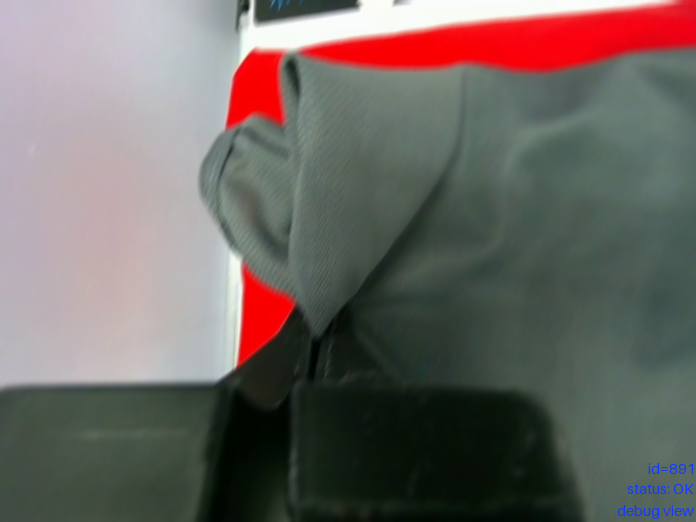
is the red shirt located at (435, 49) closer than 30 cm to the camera Yes
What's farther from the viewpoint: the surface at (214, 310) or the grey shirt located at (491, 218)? It's the surface at (214, 310).
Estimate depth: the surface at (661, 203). Approximately 15.2 cm.
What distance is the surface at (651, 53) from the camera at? The depth is 15.6 cm.
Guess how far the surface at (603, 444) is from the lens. The depth is 15.3 cm.
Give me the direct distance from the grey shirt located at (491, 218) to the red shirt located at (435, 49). It's about 9.4 cm.
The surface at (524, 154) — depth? About 16.0 cm from the camera.
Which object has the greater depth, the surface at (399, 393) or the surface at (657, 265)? The surface at (657, 265), I'd say.
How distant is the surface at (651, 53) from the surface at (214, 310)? I get 30.4 cm.
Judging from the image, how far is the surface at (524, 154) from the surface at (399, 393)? Just about 15.1 cm.
